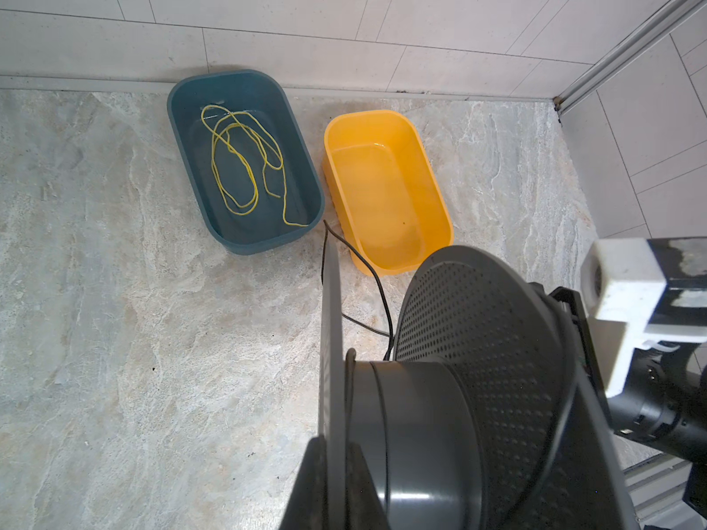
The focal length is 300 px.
The point at [640, 207] appears at a camera distance of 0.682 m.
Going straight from the point at [518, 58] to the point at [674, 489] covers 0.806 m.
Relative to the camera, the point at [596, 509] sits at a depth of 0.072 m.
Looking through the camera, the point at [520, 148] is about 0.679 m away.
The distance from the camera to the point at [674, 489] is 0.575 m.
Relative to the camera, the point at [518, 58] is deeper than the point at [38, 220] by 0.287 m.
